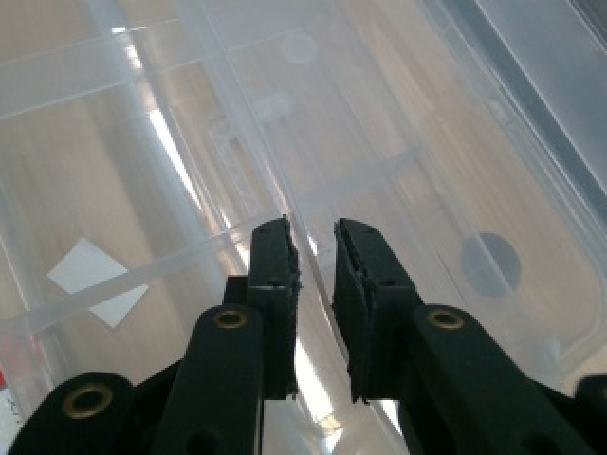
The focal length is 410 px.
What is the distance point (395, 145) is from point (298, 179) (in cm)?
8.2

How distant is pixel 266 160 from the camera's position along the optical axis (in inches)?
11.53

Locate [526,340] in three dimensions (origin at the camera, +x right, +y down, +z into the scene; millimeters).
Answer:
(157, 80, 300)

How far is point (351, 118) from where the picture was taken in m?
0.319

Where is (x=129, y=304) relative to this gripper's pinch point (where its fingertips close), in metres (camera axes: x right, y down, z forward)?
(-0.107, 0.041, 0.132)

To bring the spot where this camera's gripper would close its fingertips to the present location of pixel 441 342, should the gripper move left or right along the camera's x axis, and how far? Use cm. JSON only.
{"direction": "right", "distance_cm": 2.0}

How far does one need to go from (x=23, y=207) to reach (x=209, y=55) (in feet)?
0.549

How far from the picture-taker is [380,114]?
32.4 centimetres

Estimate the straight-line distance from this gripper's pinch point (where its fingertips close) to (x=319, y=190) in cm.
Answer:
18.6

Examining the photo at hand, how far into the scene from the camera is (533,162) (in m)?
0.346

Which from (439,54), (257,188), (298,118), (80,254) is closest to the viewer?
(80,254)

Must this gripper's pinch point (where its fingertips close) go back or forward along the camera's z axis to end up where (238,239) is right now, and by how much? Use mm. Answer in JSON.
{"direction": "forward", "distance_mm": 161}

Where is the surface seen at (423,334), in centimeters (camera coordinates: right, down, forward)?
(1.9, 1.7, 6.8)

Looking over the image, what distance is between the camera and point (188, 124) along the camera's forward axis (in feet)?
0.942

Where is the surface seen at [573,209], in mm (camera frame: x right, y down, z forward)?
(215, -14, 342)

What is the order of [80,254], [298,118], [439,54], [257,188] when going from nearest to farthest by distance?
[80,254], [257,188], [298,118], [439,54]

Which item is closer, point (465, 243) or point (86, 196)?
point (86, 196)

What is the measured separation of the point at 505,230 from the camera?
320mm

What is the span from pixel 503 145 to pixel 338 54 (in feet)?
0.499

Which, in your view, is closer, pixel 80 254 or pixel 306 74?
pixel 80 254

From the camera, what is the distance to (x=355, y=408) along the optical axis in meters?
0.262

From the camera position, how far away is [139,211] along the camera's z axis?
262mm

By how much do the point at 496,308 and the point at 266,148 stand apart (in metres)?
0.199

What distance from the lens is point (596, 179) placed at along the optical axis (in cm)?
34.3

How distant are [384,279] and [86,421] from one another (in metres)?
0.053

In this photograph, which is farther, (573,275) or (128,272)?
(573,275)

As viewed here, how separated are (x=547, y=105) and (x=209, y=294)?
0.304 metres
